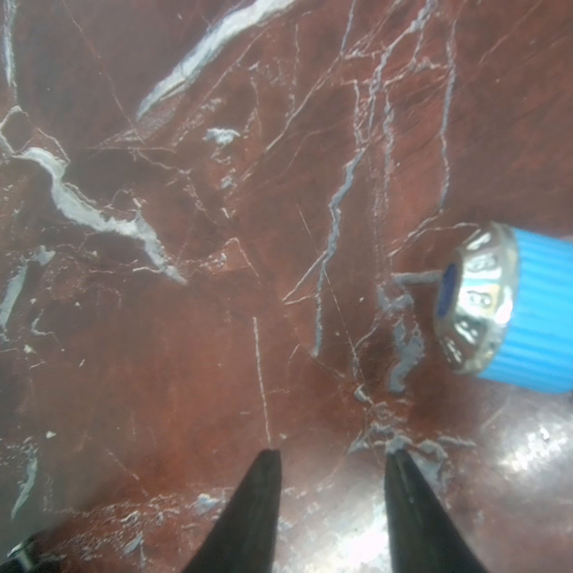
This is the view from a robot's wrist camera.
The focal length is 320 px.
From the fingertips, how would one move along the gripper's axes to arrive at the blue tap fitting in centimeters? Format: JSON Use signs: + is left and down and forward. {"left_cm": -4.5, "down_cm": -4.9, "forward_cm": -0.3}
